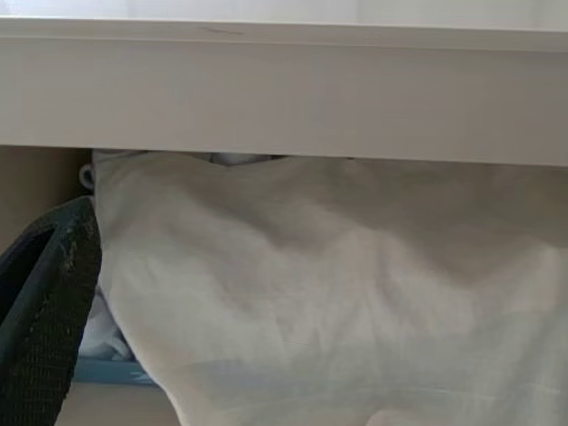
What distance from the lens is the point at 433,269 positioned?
735 mm

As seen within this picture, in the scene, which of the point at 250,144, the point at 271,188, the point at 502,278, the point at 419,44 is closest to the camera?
the point at 419,44

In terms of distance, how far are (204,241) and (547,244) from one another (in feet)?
1.180

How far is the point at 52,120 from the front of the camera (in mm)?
560

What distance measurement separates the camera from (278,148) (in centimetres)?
54.8

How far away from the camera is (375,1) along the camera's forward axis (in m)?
0.513

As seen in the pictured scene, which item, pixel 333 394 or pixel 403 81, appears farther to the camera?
pixel 333 394

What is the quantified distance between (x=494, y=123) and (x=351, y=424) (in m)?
0.417

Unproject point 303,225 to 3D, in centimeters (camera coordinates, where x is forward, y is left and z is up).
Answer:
(78.8, -2.1, -1.3)

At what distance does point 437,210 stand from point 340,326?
16.4 centimetres

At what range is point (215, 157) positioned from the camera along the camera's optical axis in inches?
34.13

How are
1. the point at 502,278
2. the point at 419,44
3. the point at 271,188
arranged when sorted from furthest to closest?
1. the point at 271,188
2. the point at 502,278
3. the point at 419,44

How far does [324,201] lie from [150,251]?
199mm

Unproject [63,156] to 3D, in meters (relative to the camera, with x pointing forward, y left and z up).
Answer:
(0.904, 0.268, 0.069)

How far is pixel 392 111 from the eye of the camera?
513 mm

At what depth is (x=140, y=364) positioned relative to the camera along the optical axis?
85.4 centimetres

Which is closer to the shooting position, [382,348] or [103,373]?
[382,348]

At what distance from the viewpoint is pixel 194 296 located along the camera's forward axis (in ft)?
2.610

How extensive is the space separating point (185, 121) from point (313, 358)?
0.348 meters

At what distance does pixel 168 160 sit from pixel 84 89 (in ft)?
1.076

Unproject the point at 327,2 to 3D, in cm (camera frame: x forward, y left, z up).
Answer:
(51.2, -3.1, 14.6)

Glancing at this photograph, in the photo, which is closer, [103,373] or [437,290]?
[437,290]

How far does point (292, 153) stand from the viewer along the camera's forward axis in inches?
21.61
